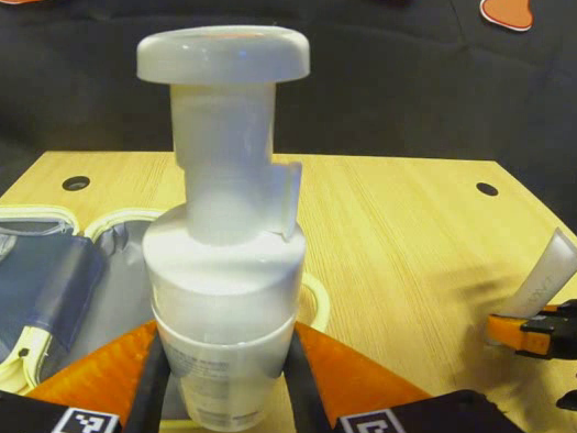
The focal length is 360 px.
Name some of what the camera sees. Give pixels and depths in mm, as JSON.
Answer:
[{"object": "pump bottle", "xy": [221, 242], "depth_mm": 88}]

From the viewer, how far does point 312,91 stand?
0.623 metres

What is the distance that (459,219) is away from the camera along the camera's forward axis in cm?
61.1

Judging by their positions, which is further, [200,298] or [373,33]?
[373,33]

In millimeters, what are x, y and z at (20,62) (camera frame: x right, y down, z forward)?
(-503, -329, 463)

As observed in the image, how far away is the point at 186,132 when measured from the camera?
0.073 metres

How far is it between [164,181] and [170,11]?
0.361m

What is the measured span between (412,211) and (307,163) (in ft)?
0.807

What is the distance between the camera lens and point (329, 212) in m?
0.598

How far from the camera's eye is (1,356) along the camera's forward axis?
250 millimetres

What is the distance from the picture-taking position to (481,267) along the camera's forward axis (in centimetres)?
50.9

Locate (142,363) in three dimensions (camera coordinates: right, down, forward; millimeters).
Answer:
(-45, 56, 99)

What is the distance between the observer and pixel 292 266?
3.56 inches

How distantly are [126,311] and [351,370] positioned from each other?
1.155ft

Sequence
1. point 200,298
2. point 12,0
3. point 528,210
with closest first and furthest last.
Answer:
point 200,298 → point 12,0 → point 528,210

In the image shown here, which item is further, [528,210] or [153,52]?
[528,210]

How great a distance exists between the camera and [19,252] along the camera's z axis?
1.261ft

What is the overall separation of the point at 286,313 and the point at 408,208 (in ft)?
1.881
